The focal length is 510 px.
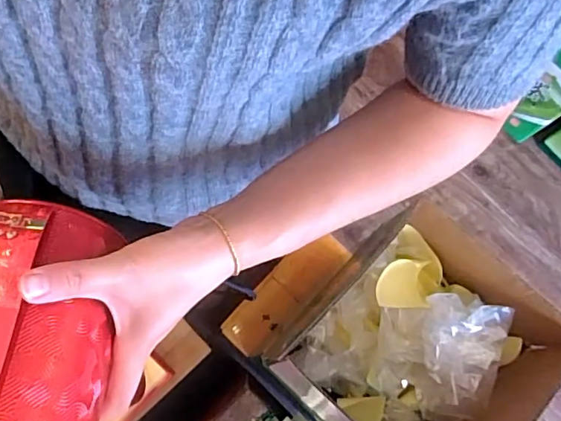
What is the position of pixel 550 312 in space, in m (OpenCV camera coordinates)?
(0.339, 0.132, 0.681)

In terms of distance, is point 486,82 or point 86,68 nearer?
point 86,68

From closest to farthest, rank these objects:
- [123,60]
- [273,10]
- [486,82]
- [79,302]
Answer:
[273,10]
[123,60]
[79,302]
[486,82]

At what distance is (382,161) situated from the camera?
0.335 meters

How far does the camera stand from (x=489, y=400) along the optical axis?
0.713m

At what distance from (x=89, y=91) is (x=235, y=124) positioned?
8.1 centimetres

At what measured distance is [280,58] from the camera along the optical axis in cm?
23.2

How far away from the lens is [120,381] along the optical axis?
292 mm

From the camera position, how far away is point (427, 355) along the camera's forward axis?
0.691 meters

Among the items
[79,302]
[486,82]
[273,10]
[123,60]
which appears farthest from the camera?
[486,82]

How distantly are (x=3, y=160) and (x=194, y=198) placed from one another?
0.212 m

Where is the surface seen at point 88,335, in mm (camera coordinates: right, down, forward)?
(-106, 69, 267)

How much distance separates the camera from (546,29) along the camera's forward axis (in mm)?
285

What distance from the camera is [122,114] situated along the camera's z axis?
27.5cm

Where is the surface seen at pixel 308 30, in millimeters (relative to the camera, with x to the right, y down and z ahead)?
(10, -73, 221)

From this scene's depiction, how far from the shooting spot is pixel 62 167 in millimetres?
360

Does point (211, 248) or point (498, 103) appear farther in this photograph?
point (498, 103)

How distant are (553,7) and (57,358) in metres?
0.300

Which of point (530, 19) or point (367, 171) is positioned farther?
point (367, 171)

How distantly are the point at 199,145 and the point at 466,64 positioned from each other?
16.0 cm

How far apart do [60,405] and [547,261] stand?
57.46 inches

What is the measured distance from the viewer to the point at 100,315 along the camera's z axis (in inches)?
10.98

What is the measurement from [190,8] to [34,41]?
85 mm
